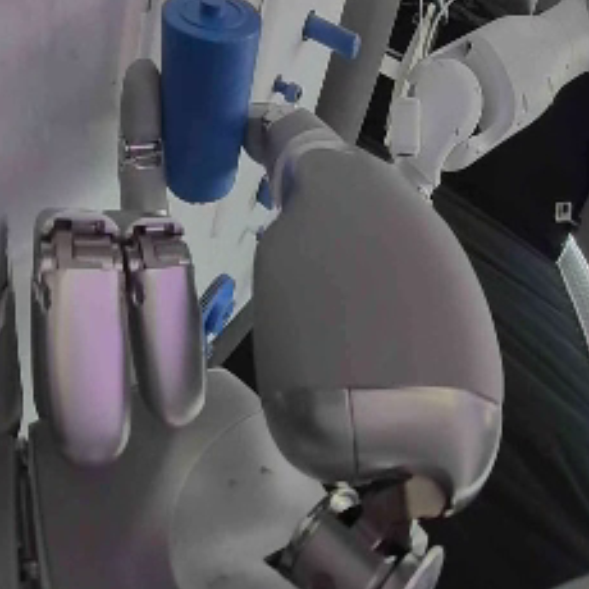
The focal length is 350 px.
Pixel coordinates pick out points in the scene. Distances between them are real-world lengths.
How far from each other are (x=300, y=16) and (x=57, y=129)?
19.8 centimetres

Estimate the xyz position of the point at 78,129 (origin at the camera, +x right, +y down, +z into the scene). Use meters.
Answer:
(-0.086, -0.050, 0.112)

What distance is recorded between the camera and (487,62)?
0.323 meters

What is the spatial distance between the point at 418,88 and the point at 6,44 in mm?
373

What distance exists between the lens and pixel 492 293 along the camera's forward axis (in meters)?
1.942

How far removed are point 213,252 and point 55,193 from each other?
182mm

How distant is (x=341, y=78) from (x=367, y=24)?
0.293 feet

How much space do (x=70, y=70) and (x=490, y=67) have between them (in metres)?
0.403

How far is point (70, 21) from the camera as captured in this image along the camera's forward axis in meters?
0.084

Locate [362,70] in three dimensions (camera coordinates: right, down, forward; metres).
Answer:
(0.119, -0.272, 0.495)

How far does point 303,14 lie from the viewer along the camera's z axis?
0.228m

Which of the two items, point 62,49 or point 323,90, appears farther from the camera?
point 323,90

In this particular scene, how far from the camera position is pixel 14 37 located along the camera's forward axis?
68 mm

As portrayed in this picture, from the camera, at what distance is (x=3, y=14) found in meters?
0.061

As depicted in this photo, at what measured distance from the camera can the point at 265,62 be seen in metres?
0.206

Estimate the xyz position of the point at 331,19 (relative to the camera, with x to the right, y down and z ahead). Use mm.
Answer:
(46, -206, 289)

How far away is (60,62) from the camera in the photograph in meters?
0.089

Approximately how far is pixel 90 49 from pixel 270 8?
12.9 centimetres

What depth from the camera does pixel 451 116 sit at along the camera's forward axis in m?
0.329

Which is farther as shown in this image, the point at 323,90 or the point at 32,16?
the point at 323,90
